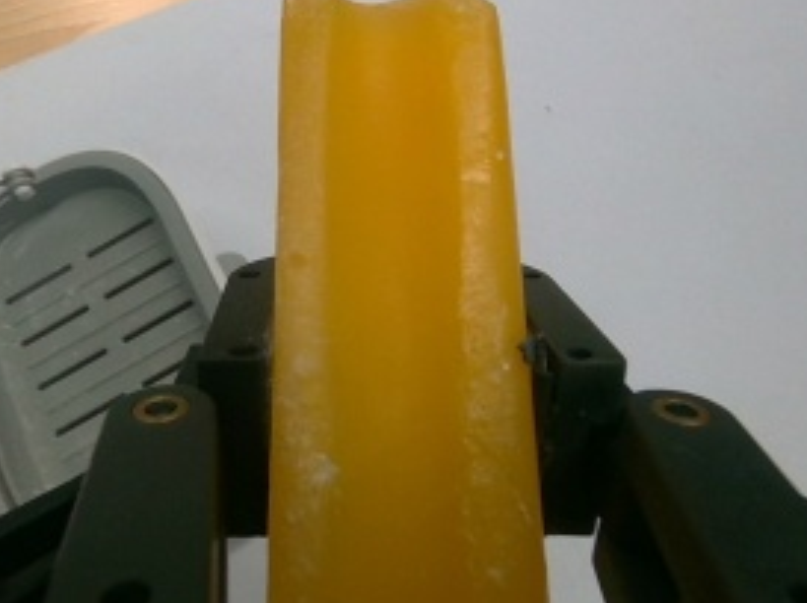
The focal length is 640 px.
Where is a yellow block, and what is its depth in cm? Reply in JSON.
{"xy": [406, 524], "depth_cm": 7.2}
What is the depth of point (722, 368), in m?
0.26
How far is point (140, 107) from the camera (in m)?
0.27
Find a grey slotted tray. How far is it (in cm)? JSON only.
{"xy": [63, 288], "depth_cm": 21.0}
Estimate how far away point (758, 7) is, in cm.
33.0
